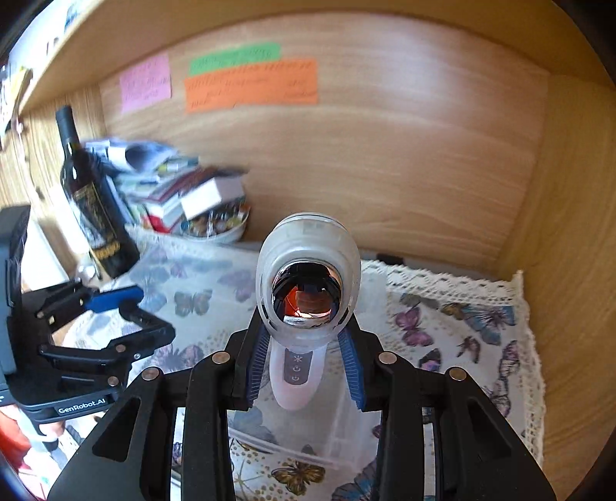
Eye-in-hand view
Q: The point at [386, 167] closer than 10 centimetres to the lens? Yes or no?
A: no
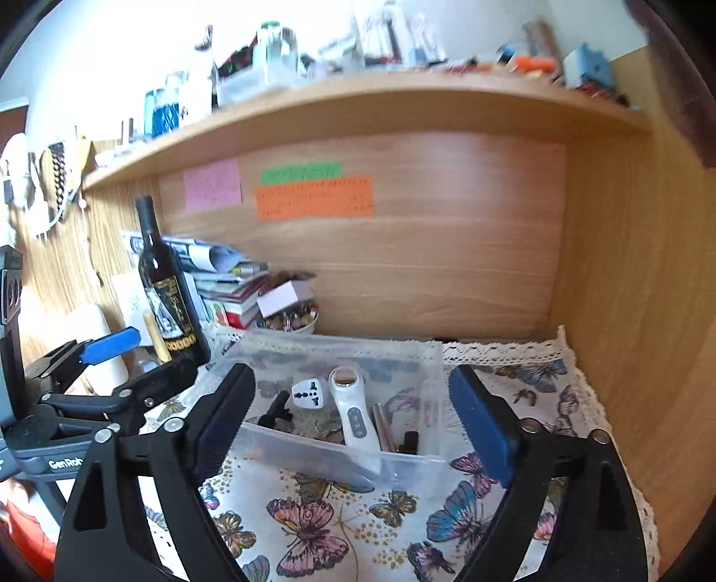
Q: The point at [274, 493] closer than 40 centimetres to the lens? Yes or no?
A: yes
